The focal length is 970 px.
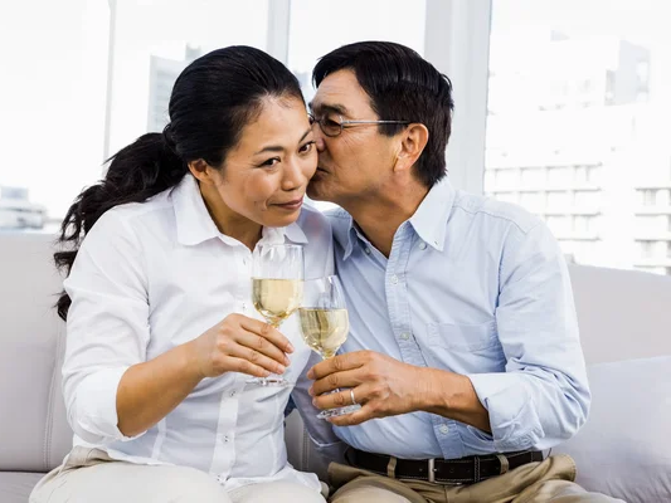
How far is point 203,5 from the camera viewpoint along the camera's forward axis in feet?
16.2

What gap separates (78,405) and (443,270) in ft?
2.53

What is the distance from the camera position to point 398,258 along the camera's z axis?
2007mm

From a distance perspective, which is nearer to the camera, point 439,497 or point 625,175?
point 439,497

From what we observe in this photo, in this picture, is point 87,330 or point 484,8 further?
point 484,8

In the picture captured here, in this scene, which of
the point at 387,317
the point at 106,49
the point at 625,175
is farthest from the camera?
the point at 106,49

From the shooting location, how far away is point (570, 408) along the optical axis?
1.84m

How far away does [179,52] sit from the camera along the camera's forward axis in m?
4.98

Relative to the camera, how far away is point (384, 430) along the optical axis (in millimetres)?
1965

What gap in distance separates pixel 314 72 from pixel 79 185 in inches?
128

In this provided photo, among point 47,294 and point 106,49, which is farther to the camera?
point 106,49

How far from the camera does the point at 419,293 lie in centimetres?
199

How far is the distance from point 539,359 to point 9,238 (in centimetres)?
136

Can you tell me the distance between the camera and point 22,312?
91.9 inches

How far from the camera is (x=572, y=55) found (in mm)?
3620

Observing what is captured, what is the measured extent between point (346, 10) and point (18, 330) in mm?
2610

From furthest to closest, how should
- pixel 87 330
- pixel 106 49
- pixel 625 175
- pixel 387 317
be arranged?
1. pixel 106 49
2. pixel 625 175
3. pixel 387 317
4. pixel 87 330

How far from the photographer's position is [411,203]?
204 cm

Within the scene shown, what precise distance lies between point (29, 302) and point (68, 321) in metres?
0.64

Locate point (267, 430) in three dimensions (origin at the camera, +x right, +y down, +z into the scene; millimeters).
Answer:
(-132, 348, 1889)

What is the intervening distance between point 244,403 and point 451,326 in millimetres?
448

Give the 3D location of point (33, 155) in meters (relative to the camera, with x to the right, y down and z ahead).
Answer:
(-1.55, -0.50, 5.01)

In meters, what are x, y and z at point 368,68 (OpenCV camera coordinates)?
(0.07, -0.38, 2.02)
